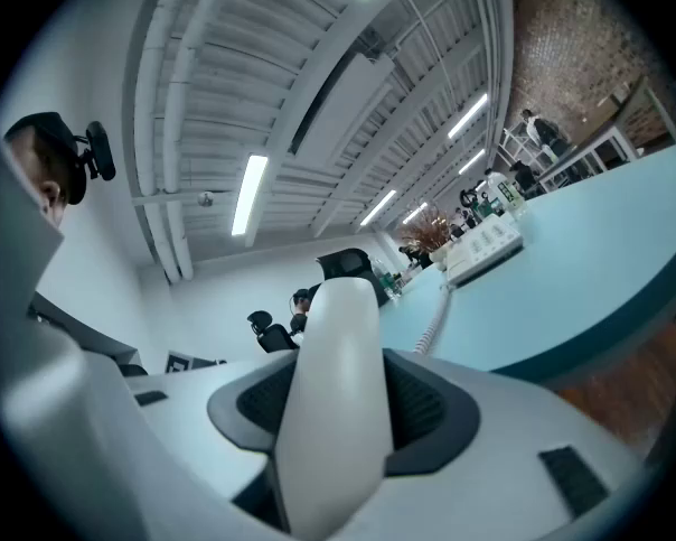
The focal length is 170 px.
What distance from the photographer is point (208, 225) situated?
2.243 m

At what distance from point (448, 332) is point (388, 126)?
10.622 feet

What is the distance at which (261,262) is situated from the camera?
9.424ft

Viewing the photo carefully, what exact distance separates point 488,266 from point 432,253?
13.78 inches

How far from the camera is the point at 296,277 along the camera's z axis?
121.46 inches

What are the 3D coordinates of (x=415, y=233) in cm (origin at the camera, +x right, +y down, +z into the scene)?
(28.2, -13.3, 57.1)

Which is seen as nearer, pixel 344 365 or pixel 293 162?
pixel 344 365

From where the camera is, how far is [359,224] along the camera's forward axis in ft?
14.734

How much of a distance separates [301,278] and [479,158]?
18.838ft

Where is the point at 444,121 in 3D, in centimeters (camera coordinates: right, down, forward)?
(239.6, -335.7, 262.3)

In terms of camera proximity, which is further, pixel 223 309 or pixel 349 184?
pixel 349 184

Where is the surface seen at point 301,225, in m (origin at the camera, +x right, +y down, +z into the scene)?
(-0.802, -0.977, 3.595)

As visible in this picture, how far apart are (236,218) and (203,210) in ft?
2.025

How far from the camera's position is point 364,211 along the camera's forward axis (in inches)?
173.62

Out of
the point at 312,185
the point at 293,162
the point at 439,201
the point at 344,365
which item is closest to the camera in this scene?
the point at 344,365

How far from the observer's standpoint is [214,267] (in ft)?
7.889

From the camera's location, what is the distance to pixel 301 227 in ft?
12.123

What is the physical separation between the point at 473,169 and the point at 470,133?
102.3 centimetres

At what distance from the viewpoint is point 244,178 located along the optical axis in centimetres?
154.7

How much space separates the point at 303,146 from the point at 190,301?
8.518 ft

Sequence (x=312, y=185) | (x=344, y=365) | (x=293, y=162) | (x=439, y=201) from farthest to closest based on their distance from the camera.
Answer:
(x=439, y=201) > (x=312, y=185) > (x=293, y=162) > (x=344, y=365)

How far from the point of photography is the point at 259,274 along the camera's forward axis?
108.06 inches
